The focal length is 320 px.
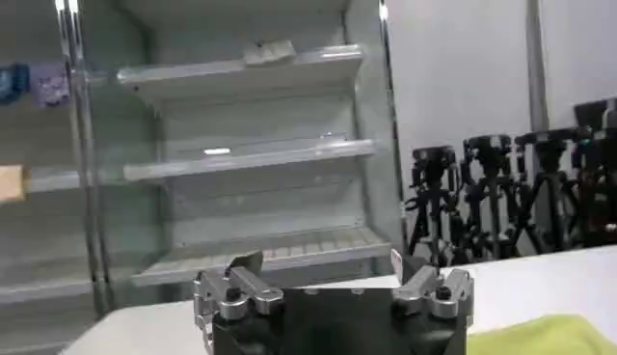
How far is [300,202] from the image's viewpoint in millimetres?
1454

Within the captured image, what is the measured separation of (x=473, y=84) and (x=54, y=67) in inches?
73.92

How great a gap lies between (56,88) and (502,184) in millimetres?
1695

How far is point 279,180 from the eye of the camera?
4.744 ft

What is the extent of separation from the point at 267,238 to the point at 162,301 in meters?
0.518

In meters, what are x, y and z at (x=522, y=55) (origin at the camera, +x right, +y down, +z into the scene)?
(1.183, -0.701, 1.755)

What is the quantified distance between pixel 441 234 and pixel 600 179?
79.3cm

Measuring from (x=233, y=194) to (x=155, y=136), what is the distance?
17.24 inches

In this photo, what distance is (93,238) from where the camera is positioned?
0.957m

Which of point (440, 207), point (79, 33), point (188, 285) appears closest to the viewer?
point (79, 33)

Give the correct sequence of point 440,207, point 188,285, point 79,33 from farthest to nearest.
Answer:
point 188,285
point 440,207
point 79,33

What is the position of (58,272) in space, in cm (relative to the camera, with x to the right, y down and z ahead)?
(-94.9, 34.3, 119.1)

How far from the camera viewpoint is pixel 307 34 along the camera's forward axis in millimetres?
1489

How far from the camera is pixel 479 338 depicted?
36.9 centimetres

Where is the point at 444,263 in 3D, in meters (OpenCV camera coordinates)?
(0.507, 0.308, 1.188)

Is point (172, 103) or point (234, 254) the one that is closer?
point (234, 254)

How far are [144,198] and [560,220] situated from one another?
1.684m

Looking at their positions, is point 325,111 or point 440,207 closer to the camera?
point 440,207

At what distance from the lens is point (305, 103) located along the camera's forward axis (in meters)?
1.507

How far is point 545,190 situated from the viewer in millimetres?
1400

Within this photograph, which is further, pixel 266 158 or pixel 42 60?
pixel 42 60

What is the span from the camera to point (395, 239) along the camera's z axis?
1.070 m

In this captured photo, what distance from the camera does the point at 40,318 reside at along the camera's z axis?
1.377 metres
